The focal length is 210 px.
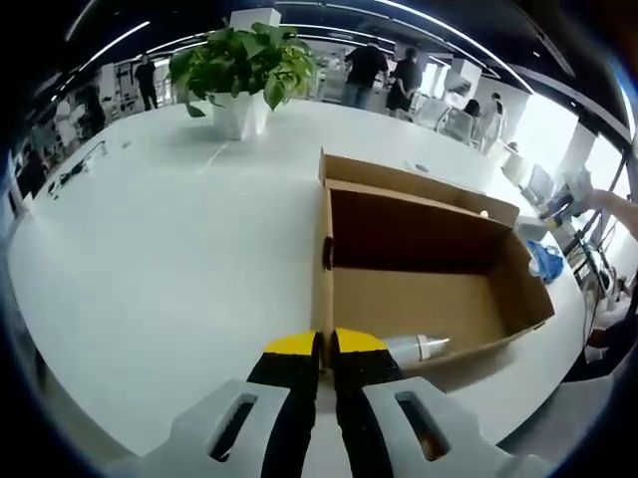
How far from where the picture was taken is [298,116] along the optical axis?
645 mm

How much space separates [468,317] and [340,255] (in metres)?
0.191

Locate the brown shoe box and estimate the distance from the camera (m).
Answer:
[420,299], 0.227 m

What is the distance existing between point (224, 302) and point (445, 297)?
26.1cm

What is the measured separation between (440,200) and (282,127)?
1.490 ft

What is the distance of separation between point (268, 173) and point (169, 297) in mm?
265

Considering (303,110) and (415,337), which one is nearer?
(415,337)

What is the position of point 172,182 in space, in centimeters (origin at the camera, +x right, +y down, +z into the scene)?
(-28.6, -10.1, 30.6)

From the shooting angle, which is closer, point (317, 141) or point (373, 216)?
point (373, 216)

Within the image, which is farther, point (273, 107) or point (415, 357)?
point (273, 107)

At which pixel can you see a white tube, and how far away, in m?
[420,348], 0.158 m

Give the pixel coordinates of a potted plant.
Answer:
(244, 60)

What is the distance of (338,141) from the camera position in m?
0.513

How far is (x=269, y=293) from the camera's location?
20.9cm

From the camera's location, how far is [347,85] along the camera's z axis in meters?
2.169

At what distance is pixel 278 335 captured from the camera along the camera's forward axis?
0.181 m

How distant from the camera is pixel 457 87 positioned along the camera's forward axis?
2.321 meters

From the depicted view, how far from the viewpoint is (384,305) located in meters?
0.216

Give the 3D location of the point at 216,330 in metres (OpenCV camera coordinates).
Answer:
(-0.106, 0.090, 0.170)

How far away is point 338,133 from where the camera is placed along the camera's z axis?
1.832ft
